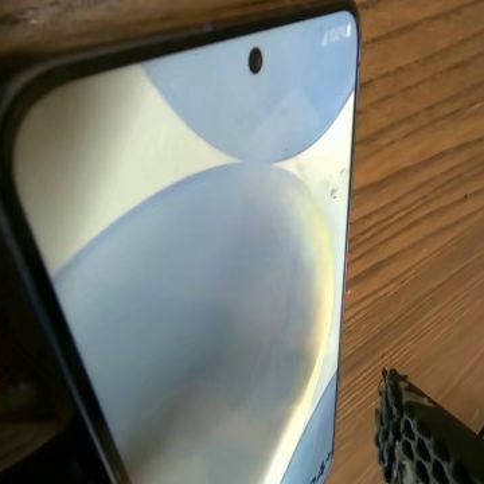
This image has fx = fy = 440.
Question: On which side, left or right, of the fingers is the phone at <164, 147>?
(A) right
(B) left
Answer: (B)

